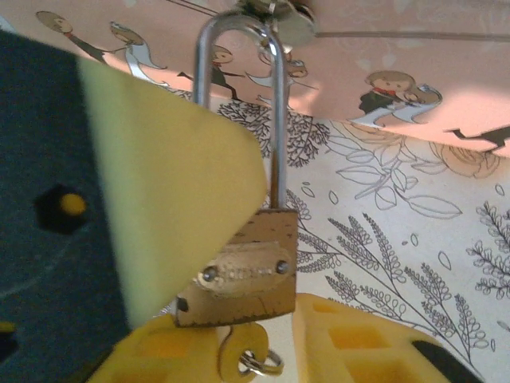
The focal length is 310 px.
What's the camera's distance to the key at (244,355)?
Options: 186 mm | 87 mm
87 mm
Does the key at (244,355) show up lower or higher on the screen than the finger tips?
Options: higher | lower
lower
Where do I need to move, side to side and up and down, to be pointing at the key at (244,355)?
5 mm left, 7 mm down
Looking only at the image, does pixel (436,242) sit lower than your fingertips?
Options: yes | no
no
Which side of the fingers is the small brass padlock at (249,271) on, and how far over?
3 mm left
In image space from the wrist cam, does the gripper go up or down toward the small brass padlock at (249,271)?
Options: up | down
up
